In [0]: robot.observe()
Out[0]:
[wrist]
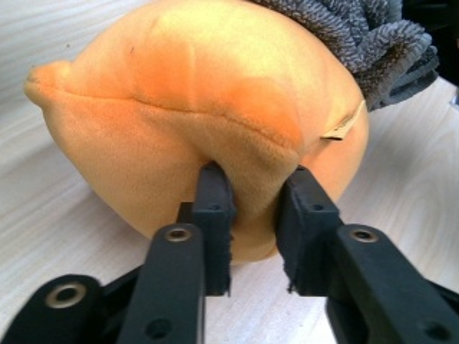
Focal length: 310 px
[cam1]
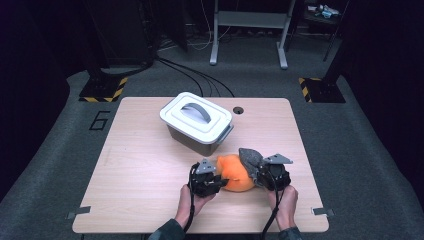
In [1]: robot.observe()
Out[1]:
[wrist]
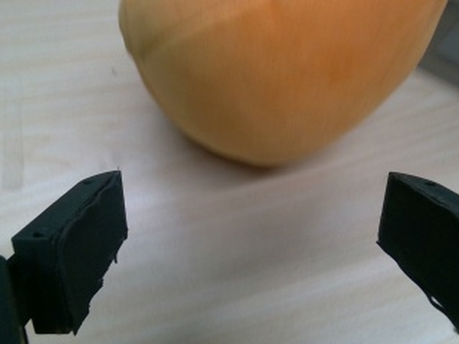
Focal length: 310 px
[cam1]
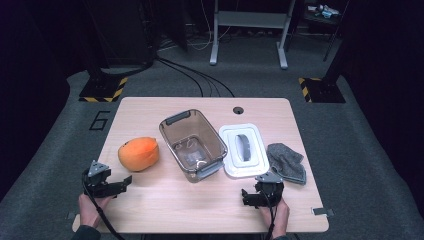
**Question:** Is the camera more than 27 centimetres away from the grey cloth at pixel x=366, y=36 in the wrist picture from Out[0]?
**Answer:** no

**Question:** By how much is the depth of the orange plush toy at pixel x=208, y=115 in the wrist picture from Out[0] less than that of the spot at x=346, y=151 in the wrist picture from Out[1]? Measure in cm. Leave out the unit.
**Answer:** 9.8

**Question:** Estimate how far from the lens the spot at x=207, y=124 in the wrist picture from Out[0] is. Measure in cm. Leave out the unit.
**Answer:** 8.8

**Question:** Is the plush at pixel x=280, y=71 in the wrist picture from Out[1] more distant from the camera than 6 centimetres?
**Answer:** yes

